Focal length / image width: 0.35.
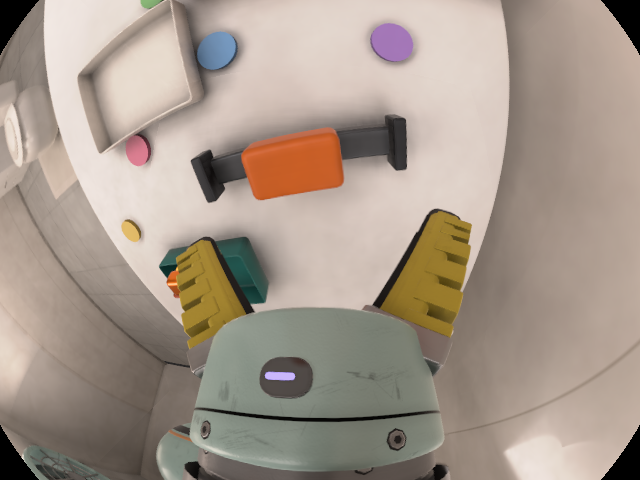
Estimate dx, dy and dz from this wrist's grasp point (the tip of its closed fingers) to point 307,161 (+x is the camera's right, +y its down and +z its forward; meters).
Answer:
(-0.011, -0.072, 0.070)

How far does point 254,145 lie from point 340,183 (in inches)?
3.54

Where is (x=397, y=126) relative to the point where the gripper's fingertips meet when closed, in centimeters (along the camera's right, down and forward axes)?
(7.9, -11.9, 7.9)

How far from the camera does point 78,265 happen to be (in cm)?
163.4

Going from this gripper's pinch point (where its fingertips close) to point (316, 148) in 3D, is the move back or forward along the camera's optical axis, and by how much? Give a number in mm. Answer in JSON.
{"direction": "forward", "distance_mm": 63}

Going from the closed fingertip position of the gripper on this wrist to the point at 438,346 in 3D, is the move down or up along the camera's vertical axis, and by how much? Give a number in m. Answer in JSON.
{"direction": "down", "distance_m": 0.024}

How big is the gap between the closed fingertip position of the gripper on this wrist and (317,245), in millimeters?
243

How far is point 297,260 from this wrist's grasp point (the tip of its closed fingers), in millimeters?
267

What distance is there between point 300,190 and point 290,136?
0.174 ft

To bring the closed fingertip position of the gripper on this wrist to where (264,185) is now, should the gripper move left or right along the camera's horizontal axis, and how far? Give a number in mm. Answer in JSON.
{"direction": "left", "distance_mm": 52}

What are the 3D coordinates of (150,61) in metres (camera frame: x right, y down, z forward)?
(-0.222, -0.234, 0.162)

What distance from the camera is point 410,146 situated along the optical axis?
26.0 cm

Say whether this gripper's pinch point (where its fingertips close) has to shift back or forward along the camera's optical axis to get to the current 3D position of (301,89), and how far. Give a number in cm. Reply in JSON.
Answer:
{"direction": "forward", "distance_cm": 9.9}

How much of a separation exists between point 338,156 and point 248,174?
0.085 meters

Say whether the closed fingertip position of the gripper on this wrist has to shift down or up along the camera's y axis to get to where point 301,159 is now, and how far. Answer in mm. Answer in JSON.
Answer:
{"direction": "up", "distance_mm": 74}

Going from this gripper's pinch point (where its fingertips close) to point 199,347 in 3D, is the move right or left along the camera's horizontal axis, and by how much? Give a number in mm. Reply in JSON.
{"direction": "left", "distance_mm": 36}

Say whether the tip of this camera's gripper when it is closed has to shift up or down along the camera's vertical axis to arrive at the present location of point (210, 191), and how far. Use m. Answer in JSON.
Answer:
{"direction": "up", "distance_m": 0.061}

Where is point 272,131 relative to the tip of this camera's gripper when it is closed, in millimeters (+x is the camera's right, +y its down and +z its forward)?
(-58, -137, 130)

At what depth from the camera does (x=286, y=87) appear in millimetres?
215

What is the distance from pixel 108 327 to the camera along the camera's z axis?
232.6 centimetres
